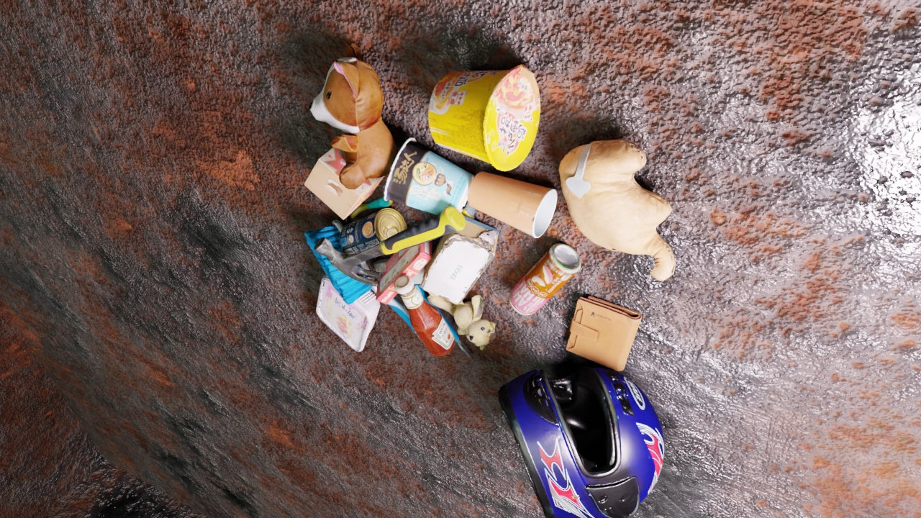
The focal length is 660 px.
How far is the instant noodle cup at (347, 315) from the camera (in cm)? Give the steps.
Edges: (316, 306), (374, 324)
Actual size ~ 12.7 cm
Apparent size = sqrt((374 - 316)**2 + (324 - 306)**2) = 61 px
Depth = focal length * actual size / apparent size = 660 * 12.7 / 61 = 137.4 cm
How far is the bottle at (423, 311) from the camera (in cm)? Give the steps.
Edges: (396, 279), (449, 352)
Actual size ~ 16.6 cm
Apparent size = sqrt((449 - 396)**2 + (352 - 279)**2) = 90 px
Depth = focal length * actual size / apparent size = 660 * 16.6 / 90 = 121.7 cm
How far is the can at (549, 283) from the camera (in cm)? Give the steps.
Edges: (514, 310), (575, 249)
Actual size ~ 14.1 cm
Apparent size = sqrt((575 - 514)**2 + (310 - 249)**2) = 86 px
Depth = focal length * actual size / apparent size = 660 * 14.1 / 86 = 108.2 cm
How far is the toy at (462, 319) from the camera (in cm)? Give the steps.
Edges: (433, 293), (483, 349)
Actual size ~ 14.0 cm
Apparent size = sqrt((483 - 433)**2 + (349 - 293)**2) = 75 px
Depth = focal length * actual size / apparent size = 660 * 14.0 / 75 = 123.2 cm
